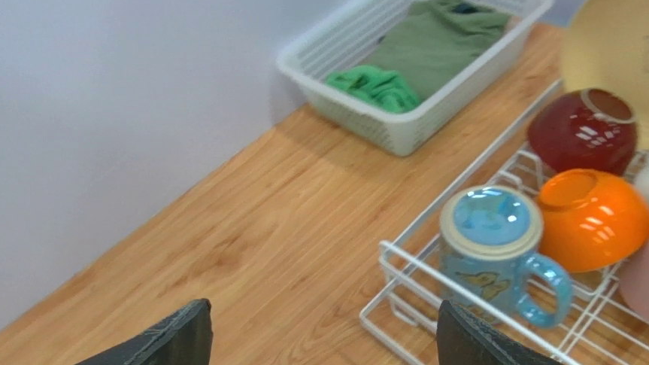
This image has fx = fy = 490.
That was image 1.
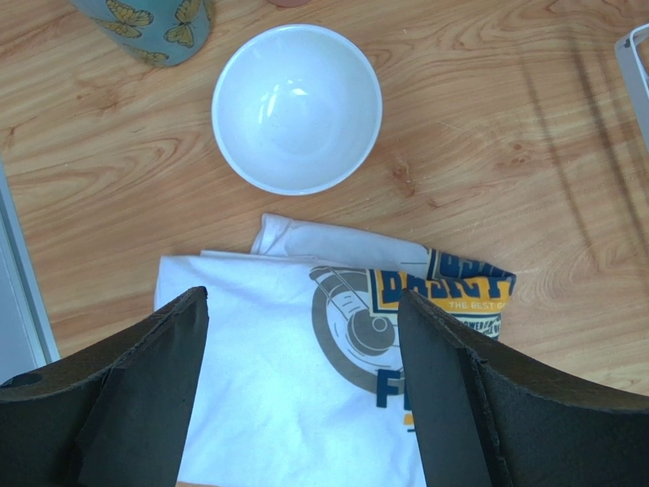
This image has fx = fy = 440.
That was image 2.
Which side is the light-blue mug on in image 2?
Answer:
left
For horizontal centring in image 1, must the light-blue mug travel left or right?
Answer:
left
